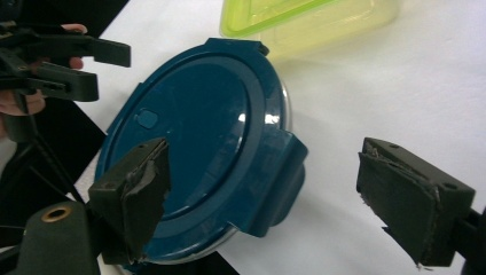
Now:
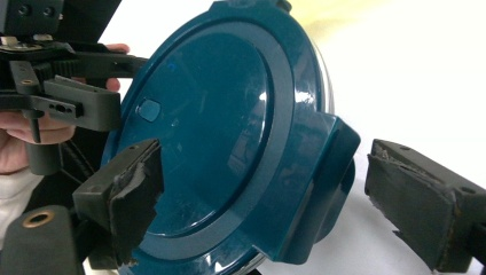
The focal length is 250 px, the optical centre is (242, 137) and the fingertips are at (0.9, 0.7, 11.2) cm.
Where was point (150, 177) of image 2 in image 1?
[159, 175]
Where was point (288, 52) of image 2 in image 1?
[263, 85]
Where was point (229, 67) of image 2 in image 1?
[219, 91]
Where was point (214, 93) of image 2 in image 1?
[205, 110]
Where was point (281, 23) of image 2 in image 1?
[260, 63]
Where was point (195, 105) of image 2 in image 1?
[188, 118]
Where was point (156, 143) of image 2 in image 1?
[164, 142]
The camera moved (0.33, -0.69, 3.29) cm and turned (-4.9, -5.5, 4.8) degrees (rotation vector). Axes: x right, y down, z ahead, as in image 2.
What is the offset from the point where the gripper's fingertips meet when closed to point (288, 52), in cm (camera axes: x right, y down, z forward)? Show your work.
Same point in image 1: (263, 85)
Lens distortion: small
Without the rotation = (263, 85) rotated by (4.9, 5.5, -4.8) degrees = (283, 59)
Disparity in y = 59 - 52 = 7 px, too small to triangulate
Estimated depth: about 9.9 cm
Right of the camera = (x - centre x) * depth / focal length = (288 - 242) * 9.9 / 250 = 1.8 cm
Down from the camera = (y - centre y) * depth / focal length = (52 - 137) * 9.9 / 250 = -3.4 cm
Offset = (right, down, depth) - fingertips = (1.8, -3.4, 9.9) - (0.9, 0.7, 11.2) = (0.9, -4.1, -1.3) cm
Is that point where the fingertips would close? no
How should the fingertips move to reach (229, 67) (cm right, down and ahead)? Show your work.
Same point in image 1: (219, 91)
Lens distortion: small
Without the rotation = (219, 91) rotated by (4.9, 5.5, -4.8) degrees = (238, 70)
Disparity in x = 238 - 229 = 9 px, too small to triangulate
Estimated depth: about 11.7 cm
Right of the camera = (x - centre x) * depth / focal length = (229 - 242) * 11.7 / 250 = -0.6 cm
Down from the camera = (y - centre y) * depth / focal length = (67 - 137) * 11.7 / 250 = -3.3 cm
Offset = (right, down, depth) - fingertips = (-0.6, -3.3, 11.7) - (0.9, 0.7, 11.2) = (-1.5, -4.0, 0.5) cm
Is that point where the fingertips would close? no
